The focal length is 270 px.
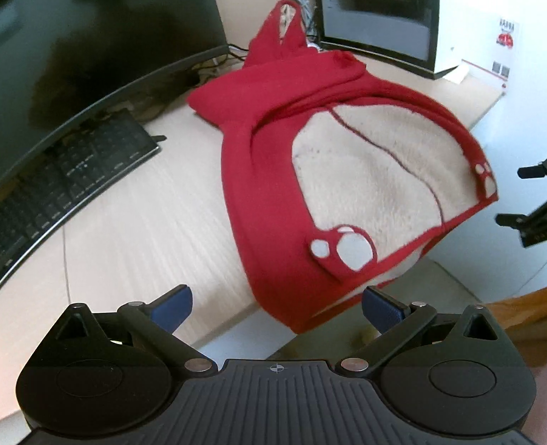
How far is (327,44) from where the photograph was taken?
0.609 m

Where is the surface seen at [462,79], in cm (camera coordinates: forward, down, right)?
(45.9, -35.0, 46.2)

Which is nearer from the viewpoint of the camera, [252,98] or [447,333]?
[447,333]

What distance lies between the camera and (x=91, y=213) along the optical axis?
31.1cm

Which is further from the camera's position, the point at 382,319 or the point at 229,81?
the point at 229,81

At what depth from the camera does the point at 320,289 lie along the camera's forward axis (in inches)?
7.71

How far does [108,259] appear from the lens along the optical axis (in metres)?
0.257

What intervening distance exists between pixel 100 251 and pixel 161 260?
0.093m

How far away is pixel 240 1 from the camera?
496 millimetres

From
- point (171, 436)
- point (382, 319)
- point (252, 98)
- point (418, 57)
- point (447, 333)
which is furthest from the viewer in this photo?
point (418, 57)

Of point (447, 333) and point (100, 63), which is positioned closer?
point (447, 333)

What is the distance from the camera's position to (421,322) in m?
0.077

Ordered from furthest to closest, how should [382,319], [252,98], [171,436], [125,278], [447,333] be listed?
[252,98] → [125,278] → [382,319] → [447,333] → [171,436]

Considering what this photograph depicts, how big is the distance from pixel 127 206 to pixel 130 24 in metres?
0.268

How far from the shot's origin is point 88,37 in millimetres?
232

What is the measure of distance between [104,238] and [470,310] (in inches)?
13.56

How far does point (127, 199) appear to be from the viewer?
31.8 centimetres

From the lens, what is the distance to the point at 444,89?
0.428 meters

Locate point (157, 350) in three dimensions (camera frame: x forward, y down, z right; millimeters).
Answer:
(67, 37, -34)

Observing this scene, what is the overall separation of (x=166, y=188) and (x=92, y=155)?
0.148m

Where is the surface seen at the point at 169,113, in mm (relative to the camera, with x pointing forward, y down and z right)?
(474, -217, -206)

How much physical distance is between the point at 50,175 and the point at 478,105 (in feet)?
2.577

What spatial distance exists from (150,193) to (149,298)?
15.1 centimetres
